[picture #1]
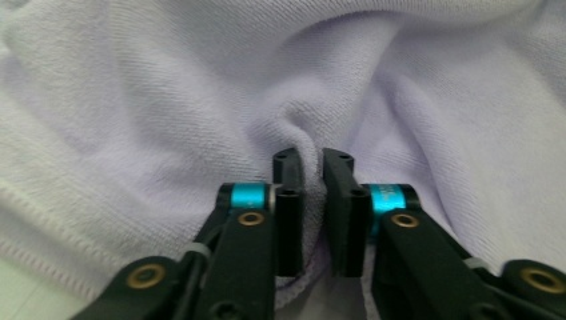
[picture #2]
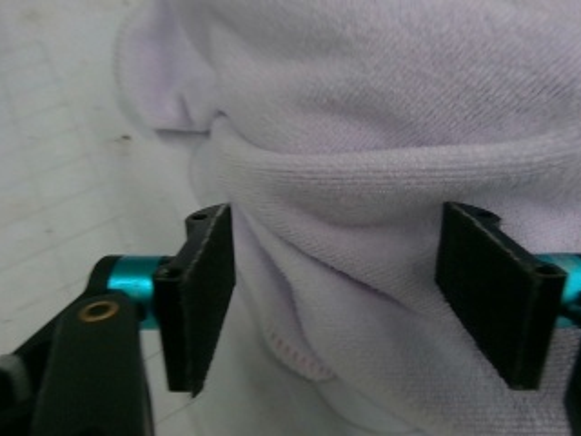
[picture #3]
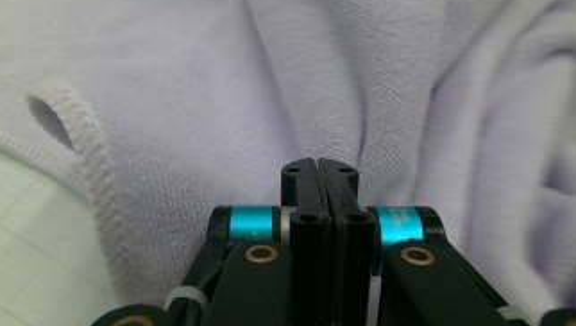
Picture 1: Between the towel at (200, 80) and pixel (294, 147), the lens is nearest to pixel (294, 147).
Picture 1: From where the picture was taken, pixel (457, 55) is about 14.1 cm away.
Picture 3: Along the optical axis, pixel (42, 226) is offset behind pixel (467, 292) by 6.9 cm.
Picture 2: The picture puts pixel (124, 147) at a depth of 17.3 cm.
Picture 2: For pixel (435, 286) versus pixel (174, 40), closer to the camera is pixel (435, 286).
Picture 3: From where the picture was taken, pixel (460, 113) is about 13.2 cm away.
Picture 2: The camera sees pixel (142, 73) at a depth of 16.6 cm.
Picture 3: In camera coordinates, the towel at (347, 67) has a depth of 12.9 cm.
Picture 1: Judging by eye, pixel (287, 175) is 8.8 cm from the camera.
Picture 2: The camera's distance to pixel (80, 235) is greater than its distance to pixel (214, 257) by 6.4 cm.
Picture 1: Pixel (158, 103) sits 11.4 cm from the camera.
